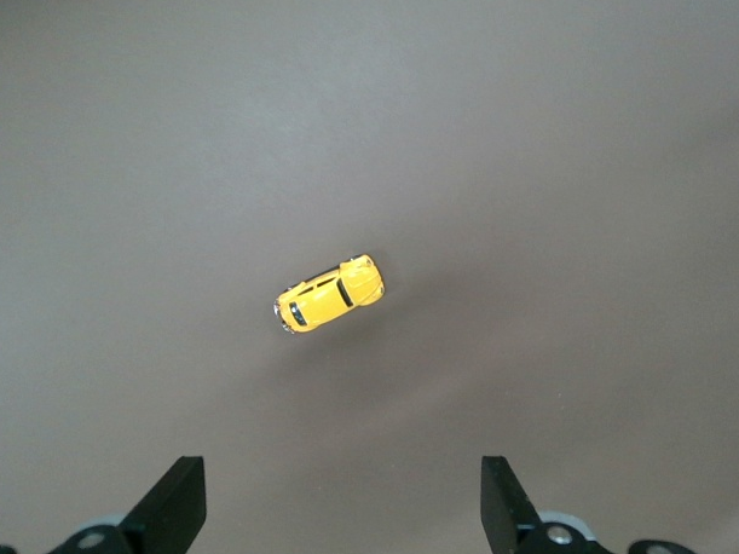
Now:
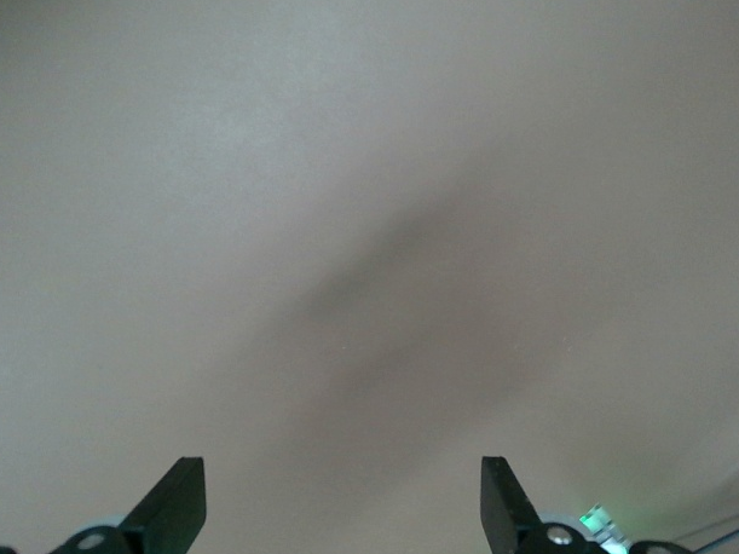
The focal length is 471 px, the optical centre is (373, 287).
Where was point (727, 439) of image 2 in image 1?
[717, 538]
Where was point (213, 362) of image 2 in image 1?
[193, 343]
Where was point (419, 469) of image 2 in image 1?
[383, 502]
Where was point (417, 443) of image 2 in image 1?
[387, 473]
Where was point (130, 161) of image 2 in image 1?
[153, 121]
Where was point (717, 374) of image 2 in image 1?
[717, 464]
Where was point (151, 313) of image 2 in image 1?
[141, 280]
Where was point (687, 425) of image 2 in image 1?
[676, 513]
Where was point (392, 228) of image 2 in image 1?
[403, 241]
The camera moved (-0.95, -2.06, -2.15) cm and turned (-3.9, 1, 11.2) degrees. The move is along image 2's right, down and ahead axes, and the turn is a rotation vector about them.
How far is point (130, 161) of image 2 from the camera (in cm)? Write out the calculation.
Same point in image 1: (153, 121)
Lens distortion: small
Corrected for the turn = (153, 121) rotated by (3.9, -1, -11.2) degrees = (105, 131)
Parallax in y = 131 − 161 = -30 px
Pixels from centre = 131 − 287 = -156 px
Depth = (focal length × move down − pixels from centre × move ahead) ÷ parallax = (471 × (-2.06) − (-156) × (-2.15)) ÷ (-30) = (-970.26 − 335.4) ÷ (-30) = -1305.66 ÷ (-30) = 43.5 cm
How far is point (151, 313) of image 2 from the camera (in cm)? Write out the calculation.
Same point in image 1: (141, 280)
Lens distortion: small
Corrected for the turn = (141, 280) rotated by (3.9, -1, -11.2) degrees = (131, 294)
Parallax in x = 131 − 151 = -20 px
Pixels from centre = 131 − 373 = -242 px
Depth = (focal length × move right − pixels from centre × move ahead) ÷ parallax = (471 × (-0.95) − (-242) × (-2.15)) ÷ (-20) = (-447.45 − 520.3) ÷ (-20) = -967.75 ÷ (-20) = 48.4 cm
